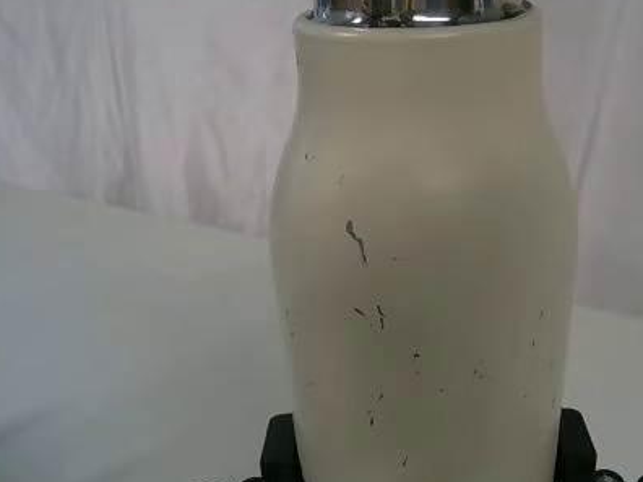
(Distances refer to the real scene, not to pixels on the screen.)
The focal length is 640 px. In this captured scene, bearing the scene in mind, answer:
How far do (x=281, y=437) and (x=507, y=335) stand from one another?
0.069m

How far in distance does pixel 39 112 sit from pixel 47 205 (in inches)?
5.91

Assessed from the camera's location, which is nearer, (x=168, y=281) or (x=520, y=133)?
(x=520, y=133)

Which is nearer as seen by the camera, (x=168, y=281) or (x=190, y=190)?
(x=168, y=281)

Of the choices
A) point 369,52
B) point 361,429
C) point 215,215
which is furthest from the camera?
point 215,215

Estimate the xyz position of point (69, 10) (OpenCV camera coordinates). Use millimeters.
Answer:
(-289, -267, 769)

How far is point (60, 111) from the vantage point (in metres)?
0.836

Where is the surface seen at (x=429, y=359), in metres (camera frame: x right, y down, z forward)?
(0.022, 0.024, 0.126)

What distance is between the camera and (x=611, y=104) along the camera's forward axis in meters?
0.486

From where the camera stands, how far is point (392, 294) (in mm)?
121

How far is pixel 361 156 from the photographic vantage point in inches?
4.55

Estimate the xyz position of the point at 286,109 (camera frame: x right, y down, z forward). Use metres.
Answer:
(-0.034, -0.134, 0.657)

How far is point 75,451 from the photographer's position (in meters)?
0.392

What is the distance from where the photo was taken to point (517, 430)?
0.452 ft

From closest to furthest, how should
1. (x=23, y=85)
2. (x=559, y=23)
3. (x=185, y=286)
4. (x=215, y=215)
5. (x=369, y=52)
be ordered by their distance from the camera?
1. (x=369, y=52)
2. (x=559, y=23)
3. (x=185, y=286)
4. (x=215, y=215)
5. (x=23, y=85)

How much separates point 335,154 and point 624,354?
1.313ft

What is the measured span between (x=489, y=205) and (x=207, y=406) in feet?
1.128

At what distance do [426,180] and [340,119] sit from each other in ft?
0.064

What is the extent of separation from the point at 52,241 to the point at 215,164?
182 millimetres

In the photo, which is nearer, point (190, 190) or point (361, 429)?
point (361, 429)

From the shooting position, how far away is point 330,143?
0.119 m

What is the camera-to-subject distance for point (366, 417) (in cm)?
13.7

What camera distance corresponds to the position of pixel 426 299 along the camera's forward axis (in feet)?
0.394
